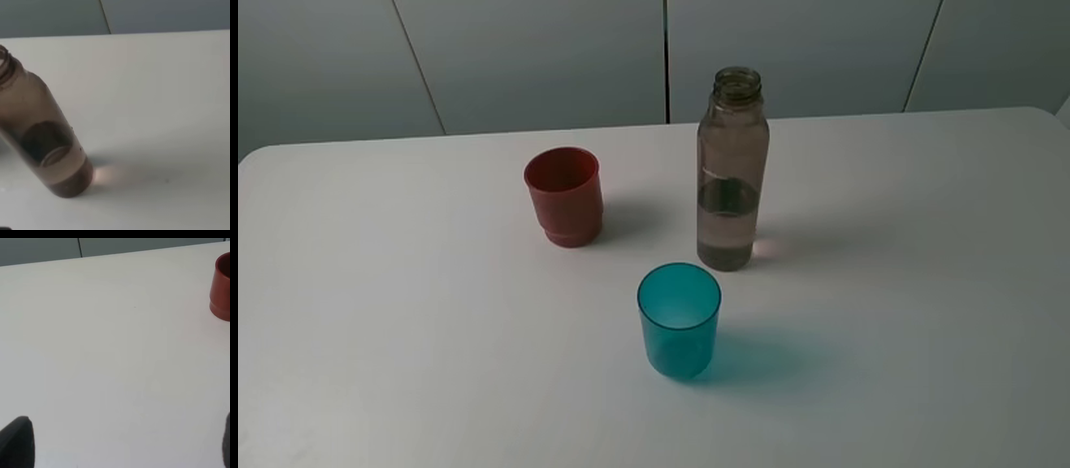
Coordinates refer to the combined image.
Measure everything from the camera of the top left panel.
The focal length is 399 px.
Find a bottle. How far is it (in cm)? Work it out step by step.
Position in the image: (29, 122)
Edges: (6, 142), (53, 98)
Apparent size = sqrt((53 - 6)^2 + (142 - 98)^2) = 64 px
Actual size: about 6.4 cm
Depth = focal length * actual size / apparent size = 399 * 6.4 / 64 = 39.9 cm
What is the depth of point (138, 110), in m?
0.565
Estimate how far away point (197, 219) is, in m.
0.466
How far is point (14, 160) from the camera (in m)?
0.543
